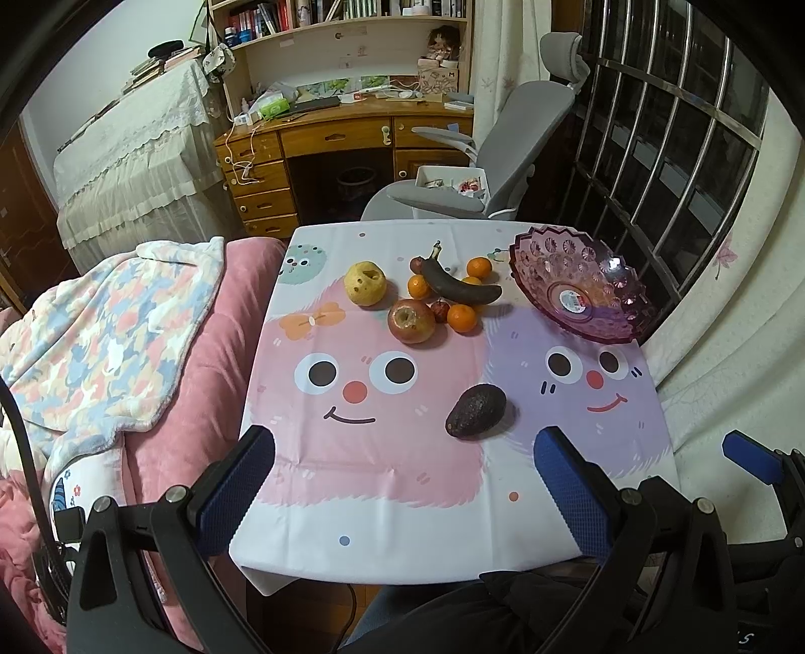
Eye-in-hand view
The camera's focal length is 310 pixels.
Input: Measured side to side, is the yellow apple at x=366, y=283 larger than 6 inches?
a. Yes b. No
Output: b.
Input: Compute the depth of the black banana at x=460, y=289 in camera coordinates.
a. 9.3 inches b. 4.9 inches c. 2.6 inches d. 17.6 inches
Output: d.
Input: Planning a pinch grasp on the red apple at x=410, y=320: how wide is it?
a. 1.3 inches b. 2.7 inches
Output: b.
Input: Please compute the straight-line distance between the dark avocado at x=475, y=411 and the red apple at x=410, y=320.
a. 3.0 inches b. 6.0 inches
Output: b.
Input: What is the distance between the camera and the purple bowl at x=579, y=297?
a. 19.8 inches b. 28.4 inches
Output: a.
